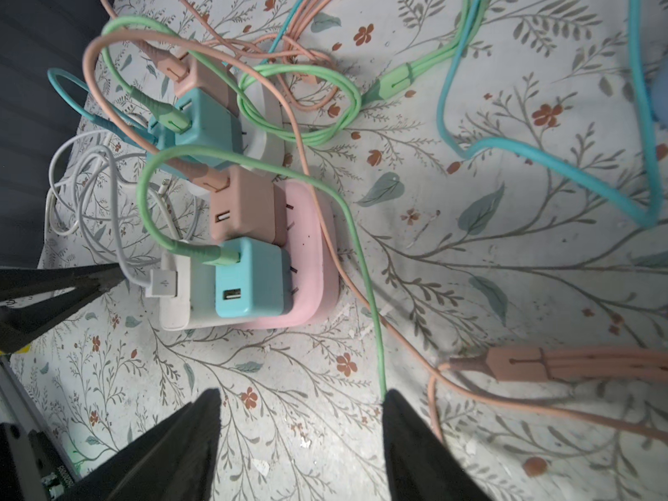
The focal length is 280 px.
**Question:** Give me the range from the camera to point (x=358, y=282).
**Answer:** 0.199 m.

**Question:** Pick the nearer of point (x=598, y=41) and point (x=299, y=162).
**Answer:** Point (x=598, y=41).

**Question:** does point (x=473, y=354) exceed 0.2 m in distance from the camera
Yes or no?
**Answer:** No.

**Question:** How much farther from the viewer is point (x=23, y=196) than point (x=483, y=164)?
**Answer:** 0.236 m.

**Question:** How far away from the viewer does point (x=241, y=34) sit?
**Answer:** 0.289 m.

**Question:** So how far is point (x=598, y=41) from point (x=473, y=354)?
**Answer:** 0.172 m.

